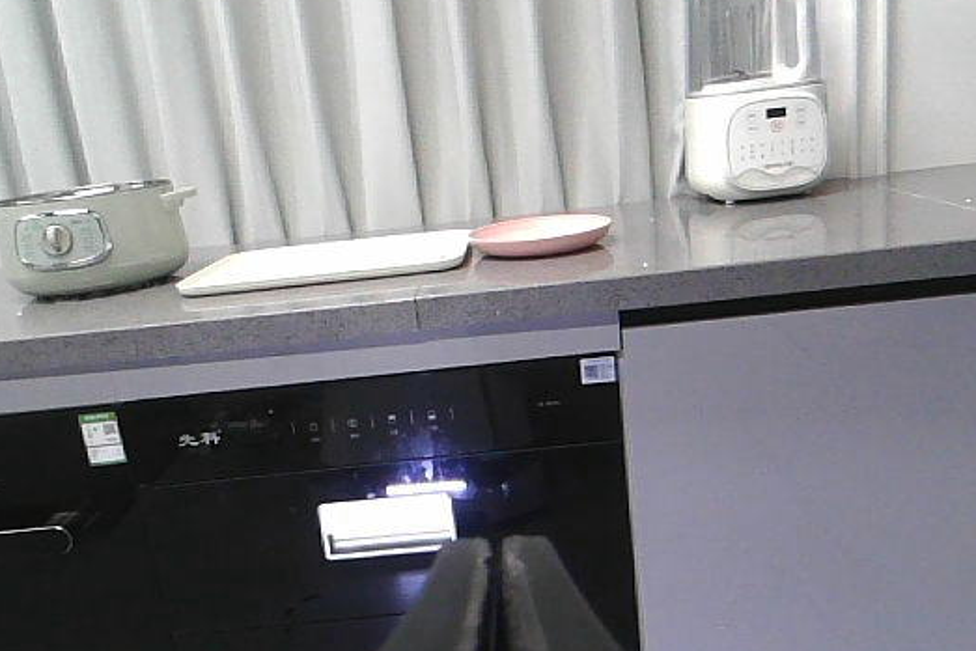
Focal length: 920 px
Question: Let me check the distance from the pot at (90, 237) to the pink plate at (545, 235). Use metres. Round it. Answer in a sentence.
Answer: The estimated distance from the pink plate at (545, 235) to the pot at (90, 237) is 0.6 m.

